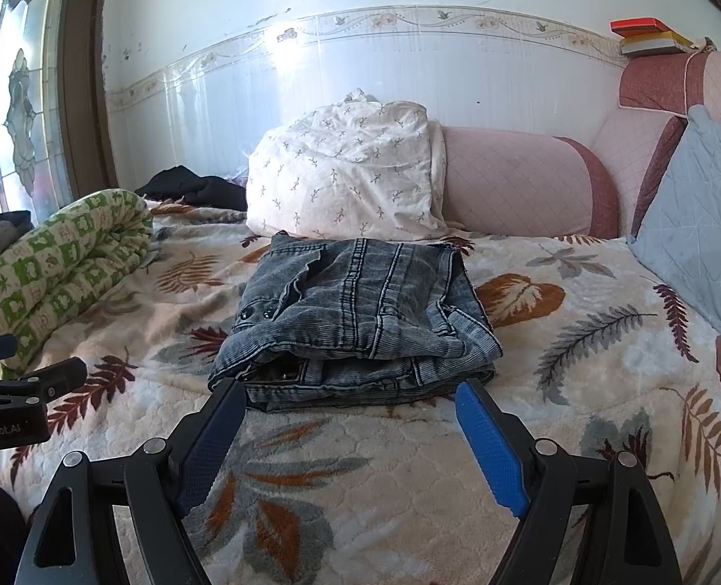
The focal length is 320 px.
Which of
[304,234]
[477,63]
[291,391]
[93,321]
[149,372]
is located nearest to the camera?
[291,391]

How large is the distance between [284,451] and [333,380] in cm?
6.3

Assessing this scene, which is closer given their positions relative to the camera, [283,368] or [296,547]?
[296,547]

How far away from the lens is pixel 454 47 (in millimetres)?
646

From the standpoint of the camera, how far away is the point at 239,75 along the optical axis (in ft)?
2.560

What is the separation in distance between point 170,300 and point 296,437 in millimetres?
296

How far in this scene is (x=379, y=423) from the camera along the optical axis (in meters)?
0.220

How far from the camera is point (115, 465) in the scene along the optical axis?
5.8 cm

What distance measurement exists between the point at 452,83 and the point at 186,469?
37.13 inches

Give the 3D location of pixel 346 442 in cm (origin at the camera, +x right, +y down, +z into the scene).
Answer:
(-0.9, 10.6, 20.5)

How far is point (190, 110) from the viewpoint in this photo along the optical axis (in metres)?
0.861

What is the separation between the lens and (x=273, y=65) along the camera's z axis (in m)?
0.755

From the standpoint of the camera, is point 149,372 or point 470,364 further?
point 149,372

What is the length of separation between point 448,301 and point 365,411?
14.3 cm

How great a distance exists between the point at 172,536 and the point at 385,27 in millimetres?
1006

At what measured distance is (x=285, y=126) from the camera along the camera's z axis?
2.030 feet

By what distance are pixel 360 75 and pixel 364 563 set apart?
38.57 inches

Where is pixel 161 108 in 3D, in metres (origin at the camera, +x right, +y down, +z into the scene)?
(-0.738, -0.701, 0.863)

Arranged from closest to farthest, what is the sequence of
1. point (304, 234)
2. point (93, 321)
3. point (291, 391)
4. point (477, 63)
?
point (291, 391), point (93, 321), point (304, 234), point (477, 63)

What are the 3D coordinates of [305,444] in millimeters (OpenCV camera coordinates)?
(-38, 108, 203)

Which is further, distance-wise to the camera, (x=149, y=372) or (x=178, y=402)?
(x=149, y=372)

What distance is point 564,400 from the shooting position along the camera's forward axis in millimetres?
216

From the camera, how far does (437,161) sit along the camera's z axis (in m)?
0.563
